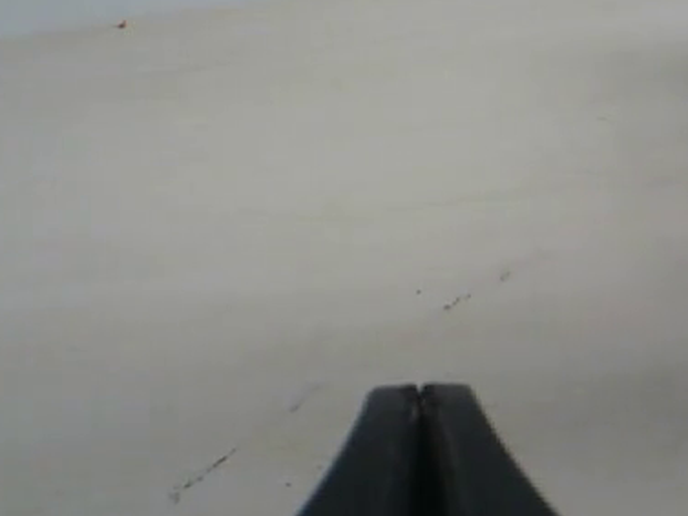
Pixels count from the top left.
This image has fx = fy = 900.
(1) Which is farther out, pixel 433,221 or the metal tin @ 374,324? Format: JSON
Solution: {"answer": null}
(2) Point to the desk, then give the depth in centimeters. Format: JSON
Solution: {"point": [196, 181], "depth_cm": 48.6}
